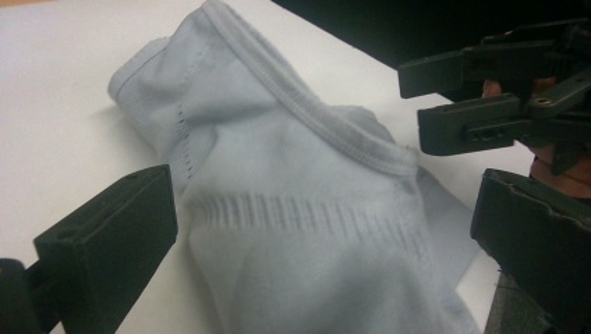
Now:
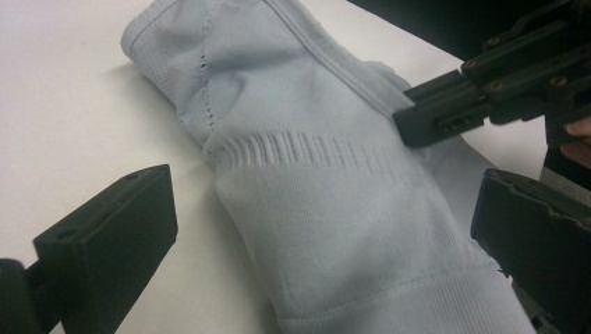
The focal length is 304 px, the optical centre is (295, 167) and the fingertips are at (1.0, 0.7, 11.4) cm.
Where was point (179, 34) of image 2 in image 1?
[159, 88]
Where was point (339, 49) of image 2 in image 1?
[311, 99]
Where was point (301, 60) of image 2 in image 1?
[274, 112]
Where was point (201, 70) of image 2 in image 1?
[179, 125]
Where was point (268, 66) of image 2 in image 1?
[243, 119]
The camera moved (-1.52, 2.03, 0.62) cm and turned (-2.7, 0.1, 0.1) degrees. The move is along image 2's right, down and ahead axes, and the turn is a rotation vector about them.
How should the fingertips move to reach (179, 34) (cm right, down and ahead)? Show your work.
Same point in image 1: (159, 88)
Lens distortion: small
Corrected for the turn = (159, 88) rotated by (2.7, -0.1, -0.1) degrees = (156, 73)
Parallax in y = 73 - 34 = 39 px
Pixels from centre = 73 - 167 = -94 px
Depth = (focal length * move down - pixels from centre * move ahead) / parallax = (304 * 2.03 - (-94) * 0.62) / 39 = (617.12 - (-58.28)) / 39 = 675.4 / 39 = 17.3 cm
Right of the camera ≈ -6.7 cm
Down from the camera ≈ -7.7 cm
From the fingertips = (right, down, depth) - fingertips = (-6.7, -7.7, 17.3) - (1.0, 0.7, 11.4) = (-7.7, -8.4, 5.9) cm
If I closed now, would that point be between the fingertips? no
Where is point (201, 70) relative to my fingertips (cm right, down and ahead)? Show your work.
Same point in image 1: (179, 125)
Lens distortion: small
Corrected for the turn = (179, 125) rotated by (2.7, -0.1, -0.1) degrees = (177, 110)
Parallax in y = 110 - 70 = 40 px
Pixels from centre = 110 - 167 = -57 px
Depth = (focal length * move down - pixels from centre * move ahead) / parallax = (304 * 2.03 - (-57) * 0.62) / 40 = (617.12 - (-35.34)) / 40 = 652.46 / 40 = 16.3 cm
Right of the camera = (x - centre x) * depth / focal length = (201 - 295) * 16.3 / 304 = -5.0 cm
Down from the camera = (y - centre y) * depth / focal length = (70 - 167) * 16.3 / 304 = -5.2 cm
From the fingertips = (right, down, depth) - fingertips = (-5.0, -5.2, 16.3) - (1.0, 0.7, 11.4) = (-6.0, -5.9, 4.9) cm
If I closed now, would that point be between the fingertips? no
